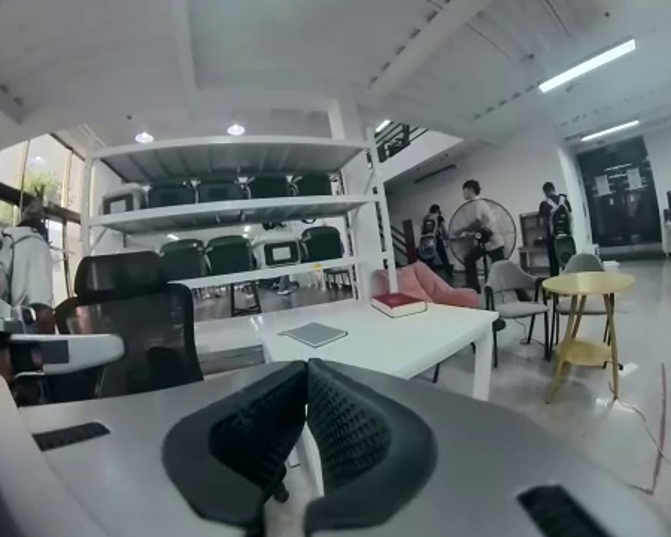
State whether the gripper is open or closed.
Closed or nearly closed
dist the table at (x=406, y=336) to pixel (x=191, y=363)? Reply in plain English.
Going straight from the table at (x=406, y=336) to pixel (x=191, y=363) covers 0.847 m.
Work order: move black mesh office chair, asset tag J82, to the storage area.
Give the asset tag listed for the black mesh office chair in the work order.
The asset tag listed for the chair is J82.
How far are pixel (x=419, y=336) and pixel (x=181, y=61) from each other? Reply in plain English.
As the crow flies, pixel (x=419, y=336) to pixel (x=181, y=61) is 2.300 m.
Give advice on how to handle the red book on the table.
Grip it firmly across its closed covers so that it doesn't fall open or slip.
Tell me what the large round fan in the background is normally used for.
It is normally used to move air and cool people or a room.
